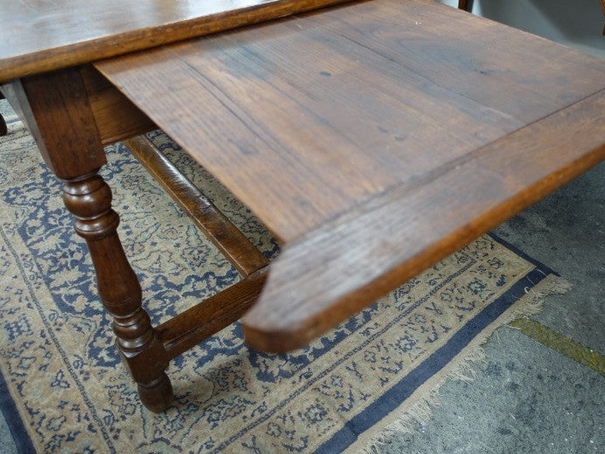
Looking through the camera, the turned desk leg located at [93, 216] is about 125.3 cm away.
From where the picture was taken, the point at [513, 95] is about 98.9 cm away.
Relative to the camera, the point at [63, 166] sits at a depth of 117.1 cm.
Measured from the camera, the point at [310, 117] is 94.0 cm away.
The actual distance between the point at [513, 95] and the turned desk leg located at [93, 216] is close to 74.2 cm.
The distance from the camera to the point at [483, 164] is 87.8 cm.
